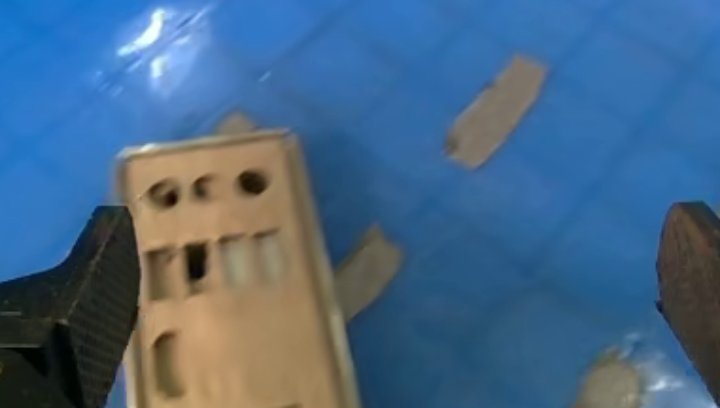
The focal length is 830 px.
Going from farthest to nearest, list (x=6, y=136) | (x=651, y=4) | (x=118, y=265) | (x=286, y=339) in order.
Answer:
(x=651, y=4) → (x=6, y=136) → (x=286, y=339) → (x=118, y=265)

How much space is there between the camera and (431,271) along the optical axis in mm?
217

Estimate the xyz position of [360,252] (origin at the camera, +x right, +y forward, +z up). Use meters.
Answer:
(0.000, 0.219, -0.013)

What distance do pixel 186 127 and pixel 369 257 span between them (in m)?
0.068

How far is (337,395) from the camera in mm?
176

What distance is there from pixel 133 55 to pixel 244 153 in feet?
0.229

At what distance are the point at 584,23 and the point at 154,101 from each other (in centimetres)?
14.1

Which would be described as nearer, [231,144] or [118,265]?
[118,265]

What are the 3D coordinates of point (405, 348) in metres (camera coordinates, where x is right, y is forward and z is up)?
(0.011, 0.204, -0.035)

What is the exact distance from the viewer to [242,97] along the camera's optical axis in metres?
0.246

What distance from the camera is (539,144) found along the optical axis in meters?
0.241

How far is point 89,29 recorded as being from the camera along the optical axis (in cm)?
25.8

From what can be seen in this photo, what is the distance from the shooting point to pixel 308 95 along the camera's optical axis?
0.248m

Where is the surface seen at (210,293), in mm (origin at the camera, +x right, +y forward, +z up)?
(-34, 188, -20)

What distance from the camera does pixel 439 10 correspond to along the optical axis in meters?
0.270

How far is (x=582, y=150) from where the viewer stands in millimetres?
241

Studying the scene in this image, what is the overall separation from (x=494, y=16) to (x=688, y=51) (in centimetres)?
6.3

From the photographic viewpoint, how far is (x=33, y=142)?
23.3 centimetres

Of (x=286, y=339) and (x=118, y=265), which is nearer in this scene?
(x=118, y=265)

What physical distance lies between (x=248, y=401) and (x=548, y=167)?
112mm

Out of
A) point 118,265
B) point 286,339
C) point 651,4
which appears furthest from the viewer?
point 651,4

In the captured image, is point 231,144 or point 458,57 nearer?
point 231,144
